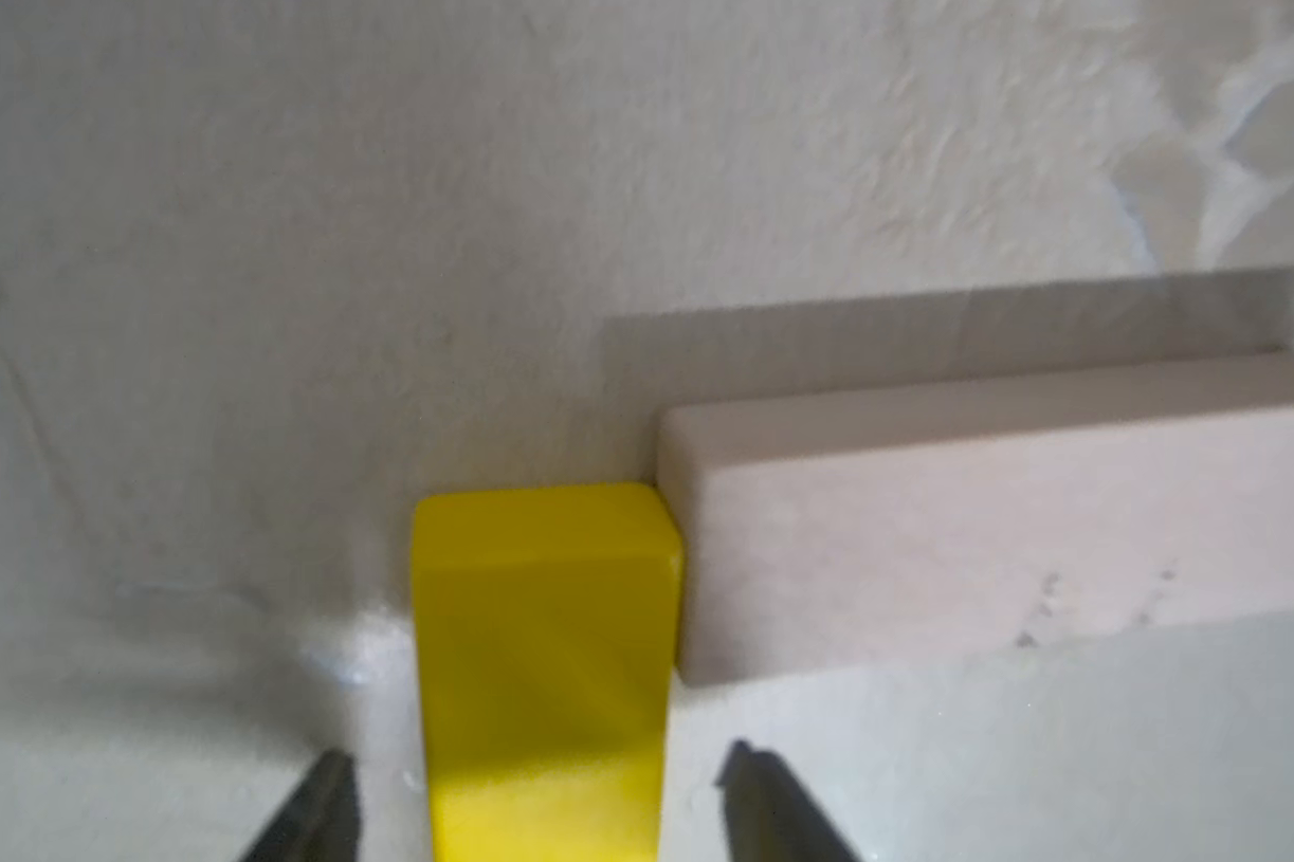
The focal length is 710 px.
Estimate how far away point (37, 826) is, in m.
0.099
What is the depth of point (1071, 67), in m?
0.081
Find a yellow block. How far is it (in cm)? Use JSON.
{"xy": [550, 569], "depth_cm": 7.6}
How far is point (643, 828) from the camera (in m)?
0.091
